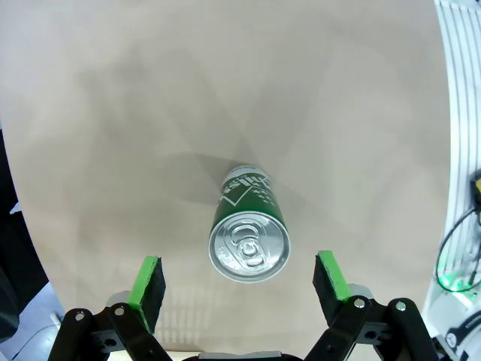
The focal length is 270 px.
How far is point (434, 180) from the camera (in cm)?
28.9
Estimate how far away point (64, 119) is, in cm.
27.2
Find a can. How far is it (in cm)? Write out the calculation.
Position in the image: (249, 244)
Edge pixels: (209, 237), (281, 213)
Span in pixels = sqrt((281 - 209)^2 + (237 - 213)^2) = 76 px
Real span ≈ 4.9 cm
Distance from the camera = focal length * real span / span in pixels = 270 * 4.9 / 76 = 17.4 cm
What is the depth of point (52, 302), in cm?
143.8
